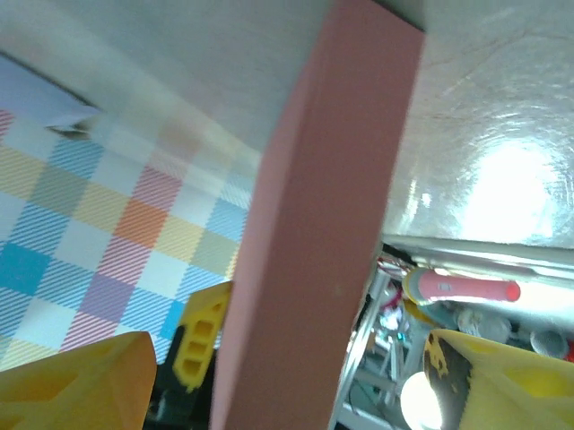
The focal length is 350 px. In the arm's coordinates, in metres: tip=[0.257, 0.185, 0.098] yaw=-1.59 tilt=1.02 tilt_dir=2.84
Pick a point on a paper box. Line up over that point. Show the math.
Paper box: pixel (314, 233)
Spot straight below the gripper: (410, 52)
Error right in the picture ≈ -0.006 m
Error up in the picture ≈ 0.018 m (measured parallel to the ground, though from here the point appears below the landing spot)
Picture right, in the arm's axes = (cos(yaw), sin(yaw)) = (cos(-1.59), sin(-1.59)) = (-0.019, -1.000)
Picture up, in the arm's axes = (-sin(yaw), cos(yaw)) = (1.000, -0.019)
Move = error right · picture right + error up · picture up = -0.006 · (-0.019, -1.000) + 0.018 · (1.000, -0.019) = (0.018, 0.006) m
New position = tip + move = (0.257, 0.185) + (0.018, 0.006) = (0.275, 0.191) m
Length of the move = √(0.018² + 0.006²) = 0.019 m
Already lined up (within 0.02 m)? 0.019 < 0.02, so yes
